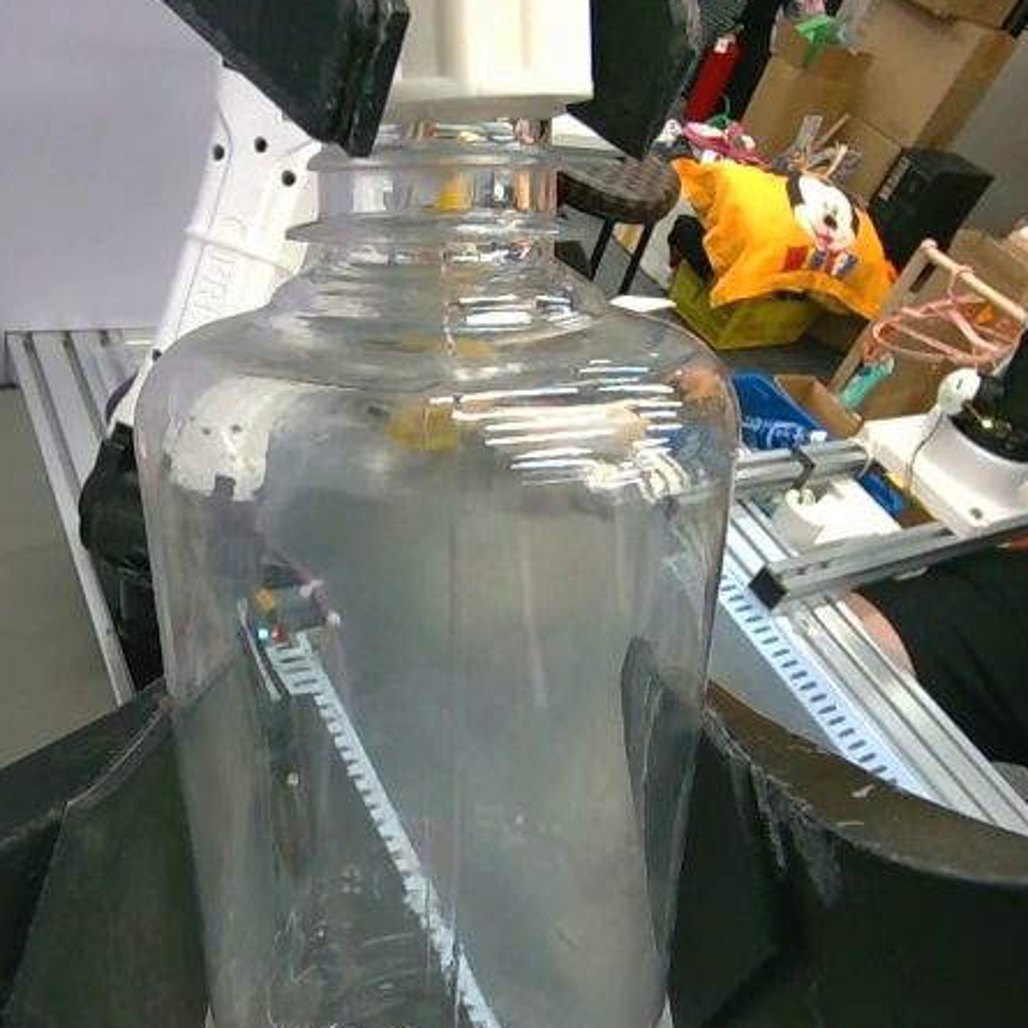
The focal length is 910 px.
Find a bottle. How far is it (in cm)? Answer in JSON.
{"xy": [442, 634], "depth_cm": 8.0}
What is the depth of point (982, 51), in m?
2.823
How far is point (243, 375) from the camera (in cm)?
8.4
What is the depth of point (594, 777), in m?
0.089
